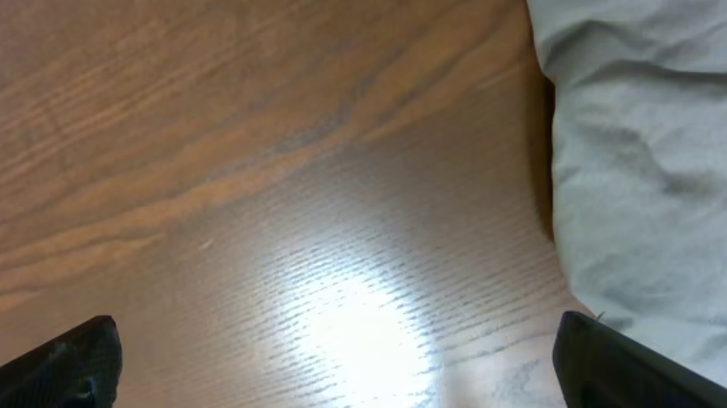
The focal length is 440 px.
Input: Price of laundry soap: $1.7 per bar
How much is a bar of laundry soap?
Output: A bar of laundry soap costs $1.7.
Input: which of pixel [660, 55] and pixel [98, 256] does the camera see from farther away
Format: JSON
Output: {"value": "pixel [98, 256]"}
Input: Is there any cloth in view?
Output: Yes, there is.
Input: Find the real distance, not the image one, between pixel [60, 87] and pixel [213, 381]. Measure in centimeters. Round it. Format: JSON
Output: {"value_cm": 22}
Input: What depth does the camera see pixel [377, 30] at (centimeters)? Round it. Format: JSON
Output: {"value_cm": 24}
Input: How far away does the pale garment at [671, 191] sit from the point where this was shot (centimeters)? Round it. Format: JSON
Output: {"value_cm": 24}
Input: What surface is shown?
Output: It is a brown, shiny surface with wood grain.
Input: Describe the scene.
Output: A wrist or gripper camera looks down at a brown surface with visible wood grain and a bright patch of reflected light. A pale grey piece of fabric lies along the right side. Two dark gripper fingers show at the lower left and lower right.
